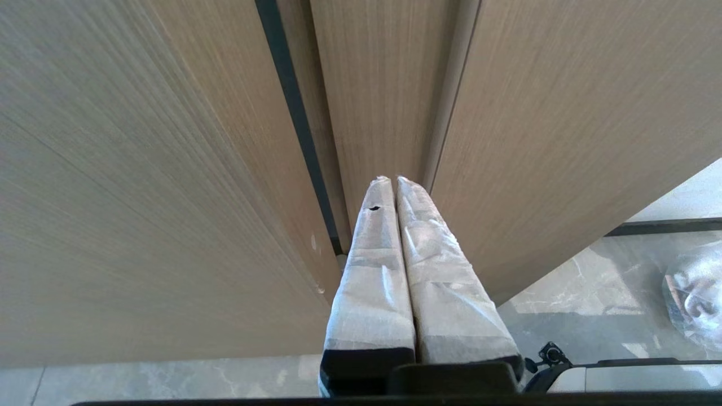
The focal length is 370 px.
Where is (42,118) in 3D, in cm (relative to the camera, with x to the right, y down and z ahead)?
(-9.3, -2.6, 10.5)

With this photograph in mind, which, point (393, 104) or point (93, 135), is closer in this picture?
point (93, 135)

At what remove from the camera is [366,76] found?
160 mm

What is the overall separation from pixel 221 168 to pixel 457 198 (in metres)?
0.170

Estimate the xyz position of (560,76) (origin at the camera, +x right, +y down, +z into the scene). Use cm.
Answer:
(8.2, -5.4, 15.3)

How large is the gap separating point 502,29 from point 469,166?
0.095m

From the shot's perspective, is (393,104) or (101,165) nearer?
(101,165)

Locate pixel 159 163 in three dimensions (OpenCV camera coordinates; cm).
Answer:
(-6.9, -1.4, 12.3)

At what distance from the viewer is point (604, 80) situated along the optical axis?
6.10 inches

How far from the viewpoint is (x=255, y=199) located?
0.149 m

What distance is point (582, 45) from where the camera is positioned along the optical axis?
13.7 cm

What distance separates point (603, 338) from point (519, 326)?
16.3 cm

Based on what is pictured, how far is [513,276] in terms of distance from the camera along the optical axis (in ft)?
1.639

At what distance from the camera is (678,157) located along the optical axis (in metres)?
0.222

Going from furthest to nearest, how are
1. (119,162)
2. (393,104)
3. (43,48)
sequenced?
1. (393,104)
2. (119,162)
3. (43,48)

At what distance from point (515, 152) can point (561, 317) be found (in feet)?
2.324

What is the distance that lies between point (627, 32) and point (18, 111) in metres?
0.198

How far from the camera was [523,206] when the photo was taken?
10.90 inches

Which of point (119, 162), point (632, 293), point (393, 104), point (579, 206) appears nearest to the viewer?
point (119, 162)

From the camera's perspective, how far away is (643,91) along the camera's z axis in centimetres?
16.4

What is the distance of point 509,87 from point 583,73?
0.029 meters

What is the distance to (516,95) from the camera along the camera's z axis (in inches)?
6.36
